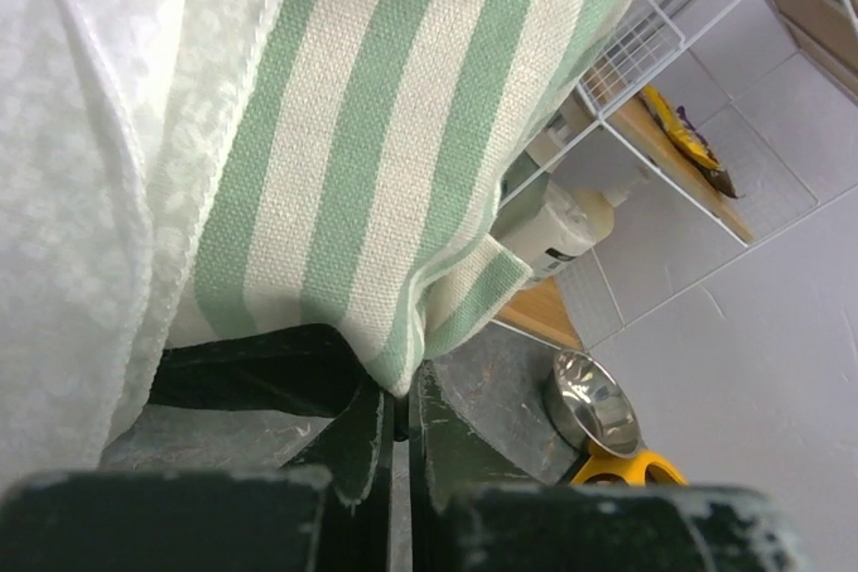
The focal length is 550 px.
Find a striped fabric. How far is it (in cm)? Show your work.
Pixel: (408, 89)
Endpoints: (242, 119), (496, 206)
Size in pixels = sqrt((496 - 242)^2 + (206 - 119)^2) = 268 px
Actual size ≈ 6.0 cm
Depth = focal length * actual size / size in pixels = 550 * 6.0 / 268 = 12.3 cm
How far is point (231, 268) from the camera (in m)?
0.124
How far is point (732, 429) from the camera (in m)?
0.712
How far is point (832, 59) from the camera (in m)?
0.517
